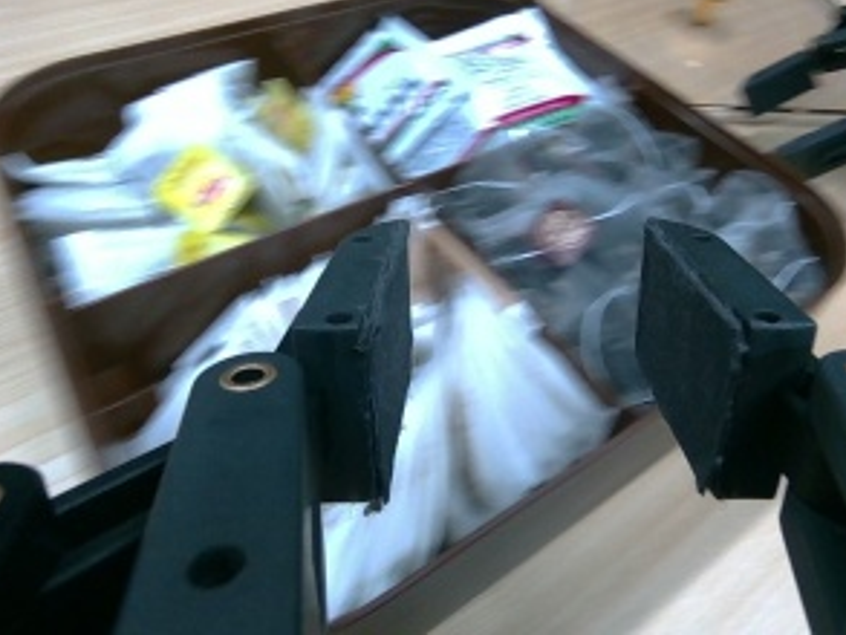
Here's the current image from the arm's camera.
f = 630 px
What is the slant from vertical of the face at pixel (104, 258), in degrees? 65
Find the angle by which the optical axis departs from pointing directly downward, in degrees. 39
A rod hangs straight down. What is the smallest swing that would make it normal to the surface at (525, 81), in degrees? 9
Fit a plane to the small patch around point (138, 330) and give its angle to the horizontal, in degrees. 84
